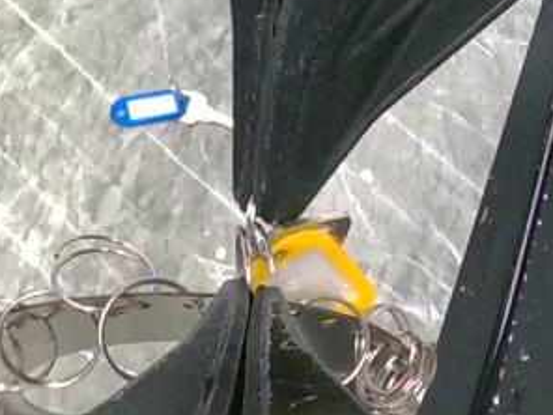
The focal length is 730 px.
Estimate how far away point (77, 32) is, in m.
0.49
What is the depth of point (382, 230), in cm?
44.6
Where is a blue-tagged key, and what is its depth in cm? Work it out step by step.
Location: (165, 105)
Opposite edges: (110, 113), (188, 101)
Apparent span = sqrt((188 - 110)**2 + (113 - 101)**2) = 79 px
Physical span ~ 5.0 cm
Depth = focal length * physical span / apparent span = 730 * 5.0 / 79 = 46.2 cm
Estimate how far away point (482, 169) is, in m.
0.47
